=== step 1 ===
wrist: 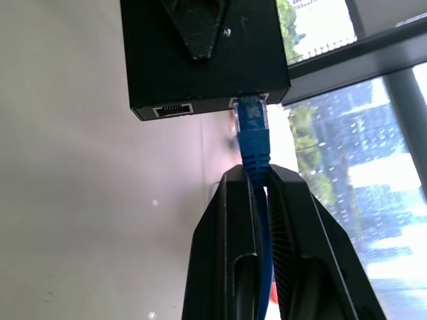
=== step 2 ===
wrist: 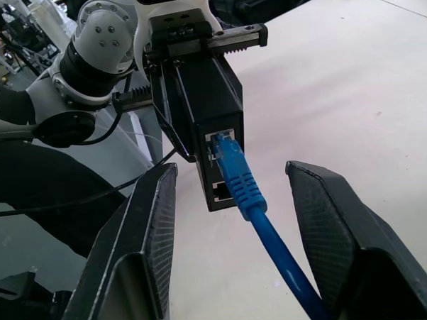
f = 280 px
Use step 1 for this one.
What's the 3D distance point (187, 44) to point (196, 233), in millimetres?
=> 57
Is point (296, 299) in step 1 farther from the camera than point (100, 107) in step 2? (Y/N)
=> N
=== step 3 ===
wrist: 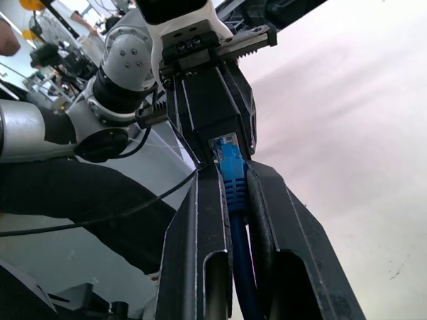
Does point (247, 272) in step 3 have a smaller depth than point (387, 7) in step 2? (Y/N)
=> Y
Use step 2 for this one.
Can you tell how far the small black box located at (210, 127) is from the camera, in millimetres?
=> 116
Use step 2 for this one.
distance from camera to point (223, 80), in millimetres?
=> 130
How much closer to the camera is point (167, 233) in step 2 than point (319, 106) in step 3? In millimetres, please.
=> 243
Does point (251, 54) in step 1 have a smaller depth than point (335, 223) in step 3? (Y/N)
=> Y
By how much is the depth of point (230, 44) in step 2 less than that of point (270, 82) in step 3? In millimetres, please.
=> 265
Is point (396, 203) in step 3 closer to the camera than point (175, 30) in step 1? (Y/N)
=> N
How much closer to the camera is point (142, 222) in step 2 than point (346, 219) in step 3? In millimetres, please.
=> 154
